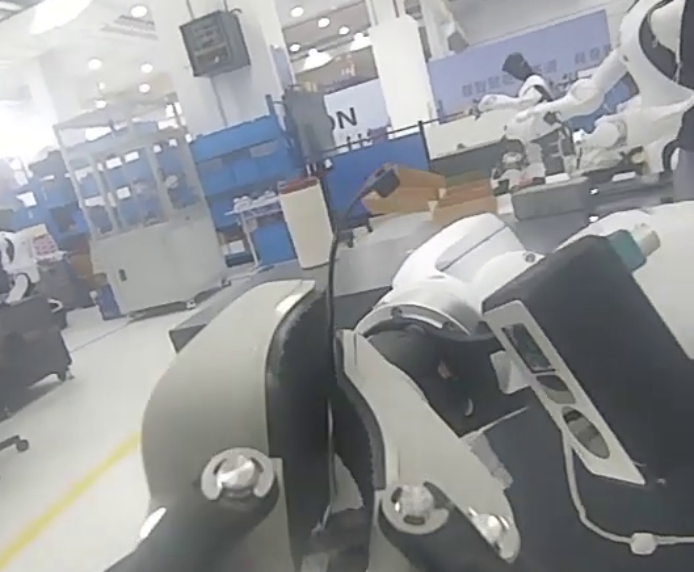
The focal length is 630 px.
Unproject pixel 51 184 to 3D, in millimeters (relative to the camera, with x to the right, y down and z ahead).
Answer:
(-3002, -1035, 6385)

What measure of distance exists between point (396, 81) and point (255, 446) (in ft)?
23.49

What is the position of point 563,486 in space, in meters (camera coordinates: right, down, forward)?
(0.279, 0.256, 0.787)

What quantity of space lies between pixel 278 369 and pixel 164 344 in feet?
16.47

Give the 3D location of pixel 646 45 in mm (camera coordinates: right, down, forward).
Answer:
(954, -766, 2061)

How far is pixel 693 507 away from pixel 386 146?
238.73 inches

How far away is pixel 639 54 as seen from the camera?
2.10m

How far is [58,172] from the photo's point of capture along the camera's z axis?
6430 millimetres

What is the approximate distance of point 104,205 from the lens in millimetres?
6158

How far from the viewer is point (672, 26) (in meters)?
1.95

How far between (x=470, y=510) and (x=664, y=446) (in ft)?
0.37

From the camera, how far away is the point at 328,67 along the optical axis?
7.36m

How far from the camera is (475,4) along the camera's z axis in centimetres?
720.4

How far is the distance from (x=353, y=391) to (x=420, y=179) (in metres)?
2.43

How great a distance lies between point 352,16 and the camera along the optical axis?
24.163 ft

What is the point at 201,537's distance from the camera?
0.268ft

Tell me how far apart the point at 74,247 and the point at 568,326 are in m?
6.95

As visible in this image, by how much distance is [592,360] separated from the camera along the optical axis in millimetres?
178
